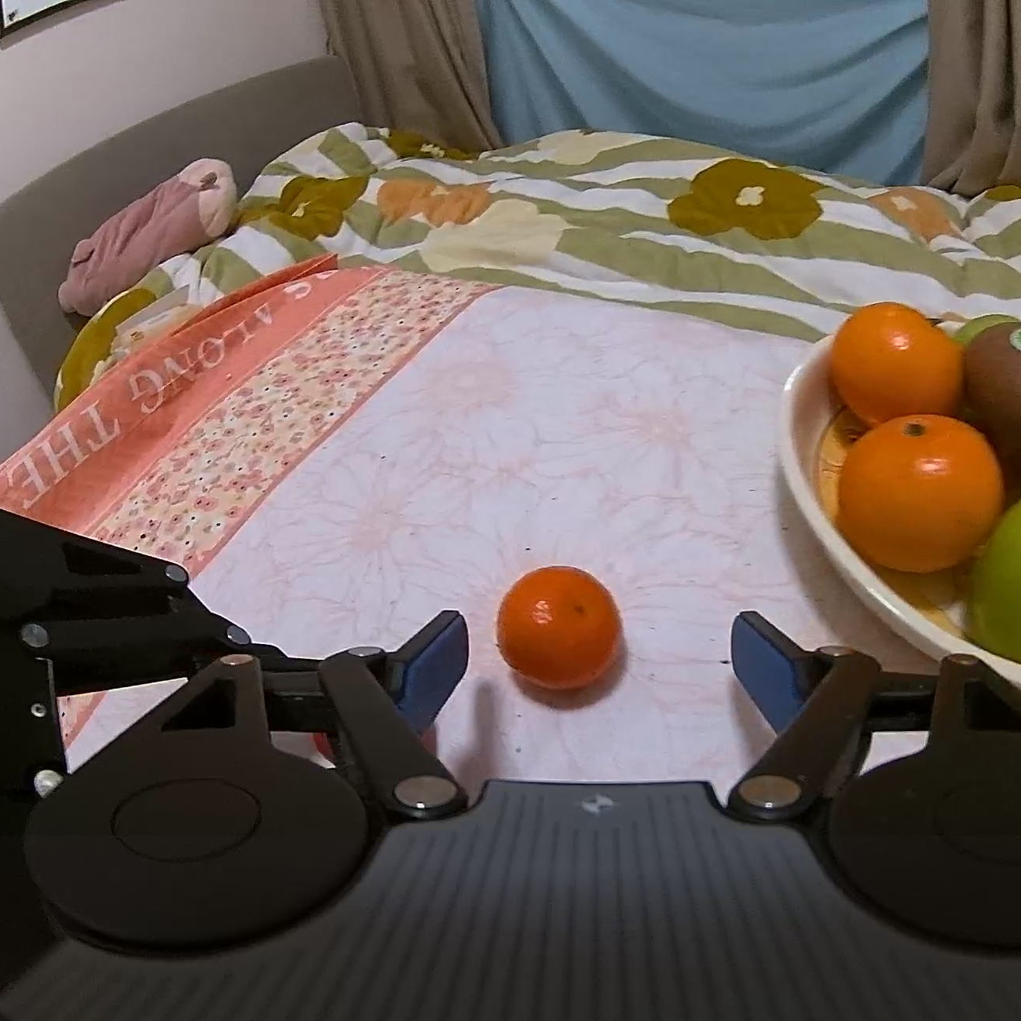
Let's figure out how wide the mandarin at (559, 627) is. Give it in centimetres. 3.7
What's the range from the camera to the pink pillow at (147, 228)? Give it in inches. 30.2
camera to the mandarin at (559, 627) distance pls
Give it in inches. 6.3
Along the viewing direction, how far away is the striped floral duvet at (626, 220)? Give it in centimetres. 86.7
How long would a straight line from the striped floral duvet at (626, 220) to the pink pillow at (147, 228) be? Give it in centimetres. 88.1
